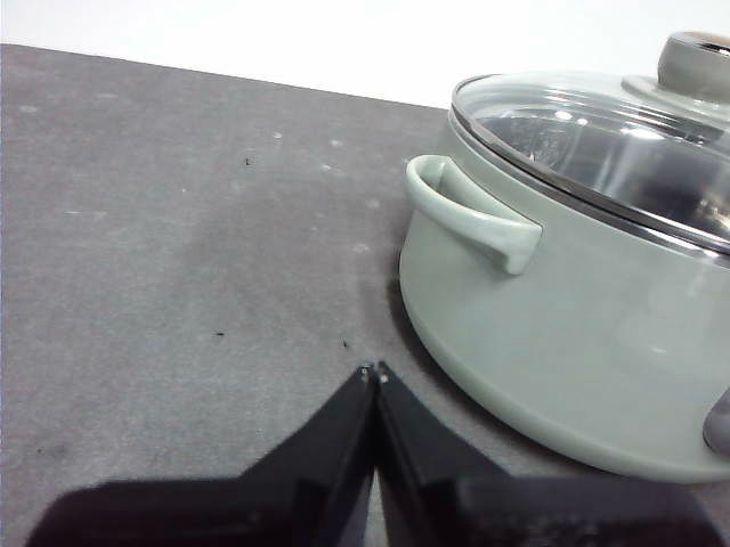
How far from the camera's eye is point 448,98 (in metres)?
0.79

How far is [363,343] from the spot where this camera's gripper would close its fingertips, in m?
0.18

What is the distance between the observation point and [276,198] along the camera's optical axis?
0.44 metres

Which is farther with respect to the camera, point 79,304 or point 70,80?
point 70,80

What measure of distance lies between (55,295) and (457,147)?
239 mm

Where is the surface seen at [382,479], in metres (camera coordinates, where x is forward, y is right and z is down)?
(0.111, 0.002, 0.044)

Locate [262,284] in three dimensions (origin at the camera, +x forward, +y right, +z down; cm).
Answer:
(34.3, -7.3, 0.7)

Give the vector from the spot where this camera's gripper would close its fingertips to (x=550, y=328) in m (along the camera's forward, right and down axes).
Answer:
(0.094, 0.077, -0.003)

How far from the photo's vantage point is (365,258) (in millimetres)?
393

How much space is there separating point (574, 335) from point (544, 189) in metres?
0.06

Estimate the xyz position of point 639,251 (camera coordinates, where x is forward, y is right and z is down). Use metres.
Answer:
(0.194, 0.099, -0.008)

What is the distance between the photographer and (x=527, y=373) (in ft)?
0.79

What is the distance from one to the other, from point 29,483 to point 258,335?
0.418 feet

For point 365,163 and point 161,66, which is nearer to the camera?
point 365,163

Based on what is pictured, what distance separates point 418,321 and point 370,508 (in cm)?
10.7

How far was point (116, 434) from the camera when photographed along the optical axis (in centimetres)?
23.4

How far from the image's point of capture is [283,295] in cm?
33.7

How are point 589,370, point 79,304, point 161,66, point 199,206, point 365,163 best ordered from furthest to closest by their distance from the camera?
point 161,66 > point 365,163 > point 199,206 > point 79,304 > point 589,370

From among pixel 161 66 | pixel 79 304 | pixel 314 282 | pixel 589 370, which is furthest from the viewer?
pixel 161 66

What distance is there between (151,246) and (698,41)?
0.34 metres

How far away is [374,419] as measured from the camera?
0.363 feet

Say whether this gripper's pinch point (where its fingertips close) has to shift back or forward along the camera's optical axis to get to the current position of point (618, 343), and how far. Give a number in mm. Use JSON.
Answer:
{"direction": "forward", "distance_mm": 81}

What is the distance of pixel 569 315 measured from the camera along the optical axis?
0.717ft

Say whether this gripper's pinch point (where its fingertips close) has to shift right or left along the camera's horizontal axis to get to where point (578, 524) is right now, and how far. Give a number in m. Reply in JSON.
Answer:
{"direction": "right", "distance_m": 0.020}

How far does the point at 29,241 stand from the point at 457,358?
0.917 ft

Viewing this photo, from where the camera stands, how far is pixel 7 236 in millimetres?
333

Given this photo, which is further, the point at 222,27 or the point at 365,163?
the point at 222,27
